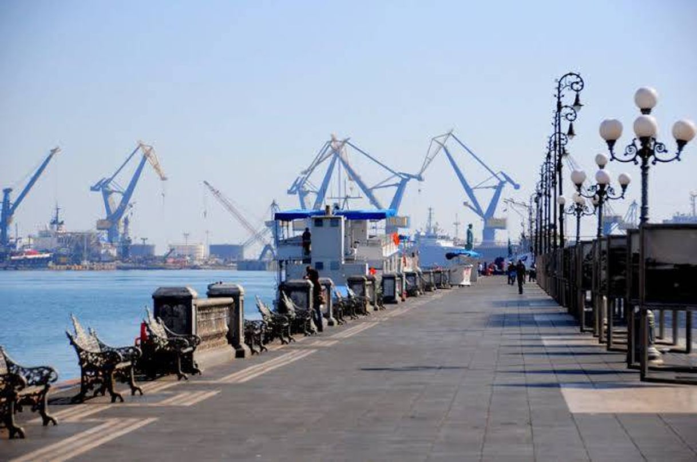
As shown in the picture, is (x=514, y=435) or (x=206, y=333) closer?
(x=514, y=435)

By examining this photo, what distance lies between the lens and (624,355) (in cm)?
2352

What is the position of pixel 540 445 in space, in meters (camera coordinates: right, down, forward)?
(1.75, 1.96, 12.08)

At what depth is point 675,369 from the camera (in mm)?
20797

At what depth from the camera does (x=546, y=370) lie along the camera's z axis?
66.8 feet

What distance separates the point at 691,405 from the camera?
15.4m

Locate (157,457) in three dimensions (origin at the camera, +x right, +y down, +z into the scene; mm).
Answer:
(-1664, 1973, 11531)

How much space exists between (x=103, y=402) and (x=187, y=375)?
357 cm

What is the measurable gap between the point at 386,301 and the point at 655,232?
36229 millimetres

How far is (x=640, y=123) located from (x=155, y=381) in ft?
29.0

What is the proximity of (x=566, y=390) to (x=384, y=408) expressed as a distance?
3109 mm

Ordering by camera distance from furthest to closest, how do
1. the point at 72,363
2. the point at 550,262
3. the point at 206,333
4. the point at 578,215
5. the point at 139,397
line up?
the point at 550,262 > the point at 578,215 > the point at 72,363 > the point at 206,333 > the point at 139,397

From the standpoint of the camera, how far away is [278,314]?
1116 inches

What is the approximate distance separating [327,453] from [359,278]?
1306 inches

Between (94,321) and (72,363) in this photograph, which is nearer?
(72,363)

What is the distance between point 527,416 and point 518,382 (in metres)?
4.15

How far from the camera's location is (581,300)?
31.7 metres

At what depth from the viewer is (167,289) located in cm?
2034

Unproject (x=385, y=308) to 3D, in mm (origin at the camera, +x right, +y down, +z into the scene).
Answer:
(1381, 2857, 48875)

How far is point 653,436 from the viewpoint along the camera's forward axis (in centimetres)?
1264

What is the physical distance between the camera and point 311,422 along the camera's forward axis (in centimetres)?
1394

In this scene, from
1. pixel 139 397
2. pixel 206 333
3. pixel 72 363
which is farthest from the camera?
pixel 72 363

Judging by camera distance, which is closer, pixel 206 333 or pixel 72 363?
pixel 206 333
